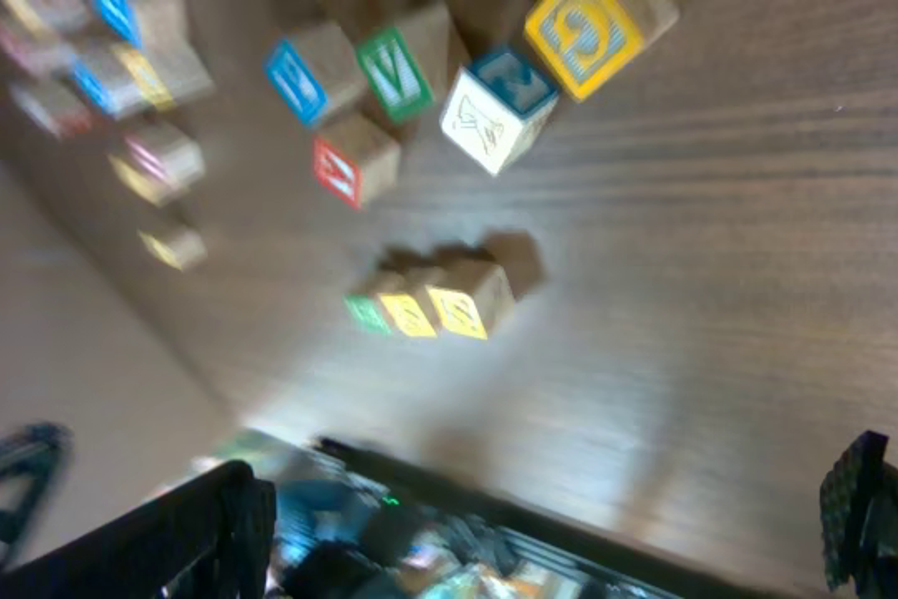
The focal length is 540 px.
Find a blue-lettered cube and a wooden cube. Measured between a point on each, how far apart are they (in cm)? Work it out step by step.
Blue-lettered cube: pixel (503, 97), depth ≈ 20.1 cm
Wooden cube: pixel (355, 150), depth ≈ 27.5 cm
Gap in the image plane ≈ 7.8 cm
Depth gap = 27.5 - 20.1 = 7.4 cm
Total distance = sqrt(gap in the image plane^2 + depth gap^2) = sqrt(7.8^2 + 7.4^2) = 10.8 cm
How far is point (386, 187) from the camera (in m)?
0.306
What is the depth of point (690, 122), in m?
0.197
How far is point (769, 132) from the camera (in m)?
0.184
